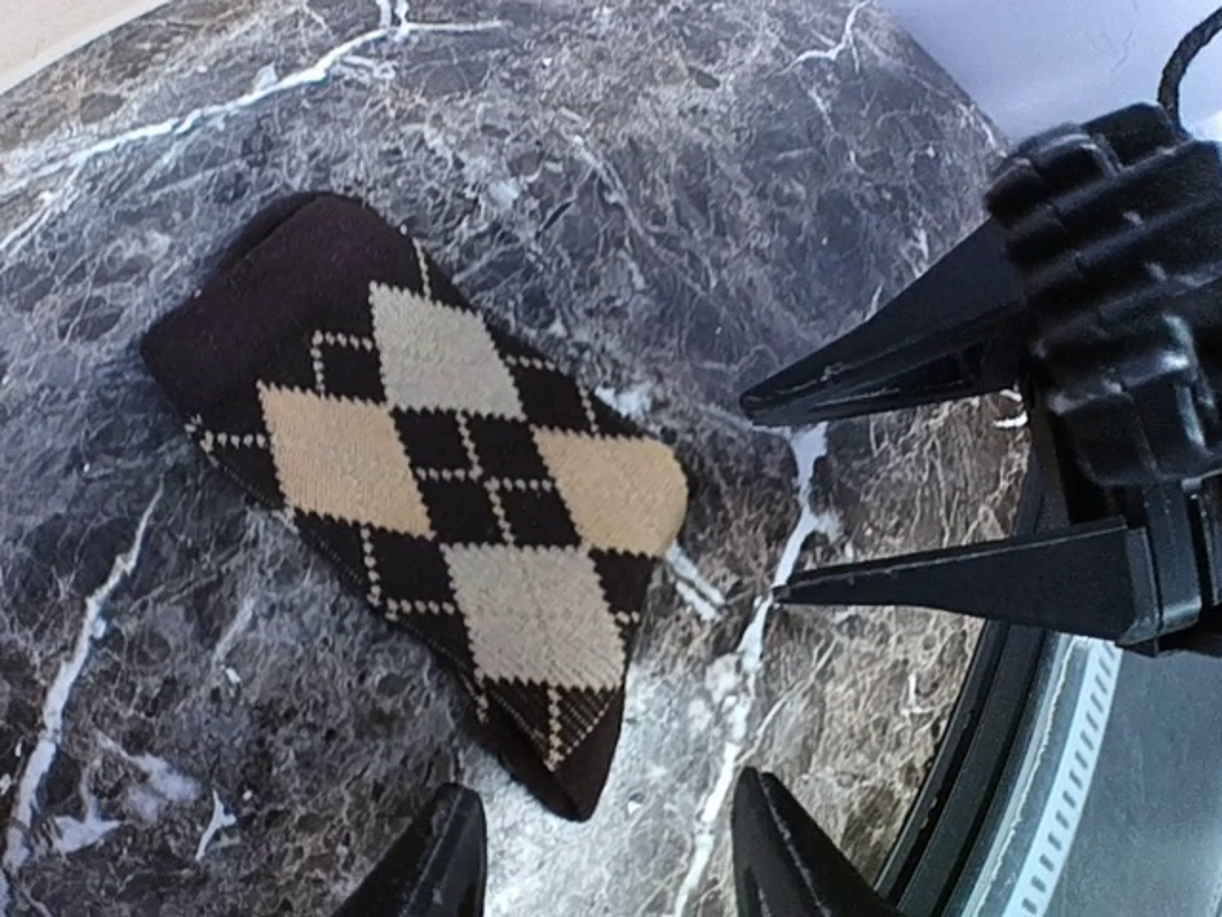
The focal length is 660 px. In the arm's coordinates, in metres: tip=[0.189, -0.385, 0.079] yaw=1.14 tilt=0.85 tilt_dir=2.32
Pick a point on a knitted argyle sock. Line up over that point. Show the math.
Knitted argyle sock: at (499, 514)
Spot straight below the gripper: (497, 761)
Gap right in the image: about -0.004 m
Gap up in the image: about 0.059 m
Image right, in the arm's axes = (cos(yaw), sin(yaw)) = (cos(1.14), sin(1.14)) = (0.418, 0.909)
Image up, in the arm's axes = (-sin(yaw), cos(yaw)) = (-0.909, 0.418)
Move = gap right * image right + gap up * image up = -0.004 * (0.418, 0.909) + 0.059 * (-0.909, 0.418) = (-0.055, 0.021) m
Target = tip + move = (0.189, -0.385) + (-0.055, 0.021) = (0.134, -0.364) m
Length of the move = sqrt((-0.055)^2 + 0.021^2) = 0.059 m
Already lined up (within 0.02 m)? 0.059 >= 0.02, so no
